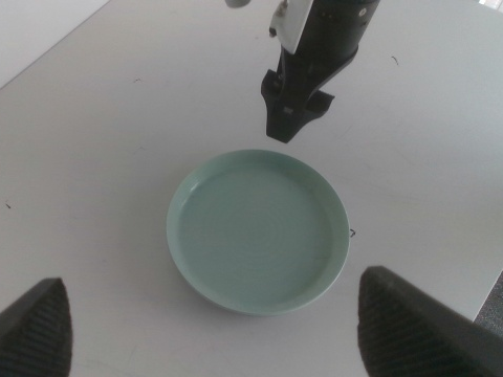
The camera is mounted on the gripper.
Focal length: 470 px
Q: Along the gripper's forward direction, how far do the fingertips have left to the bowl at 260,230?
A: around 36.2 cm
Q: Relative to the gripper, how far over to the left or right is the bowl at 260,230?
A: right: 6.0 cm
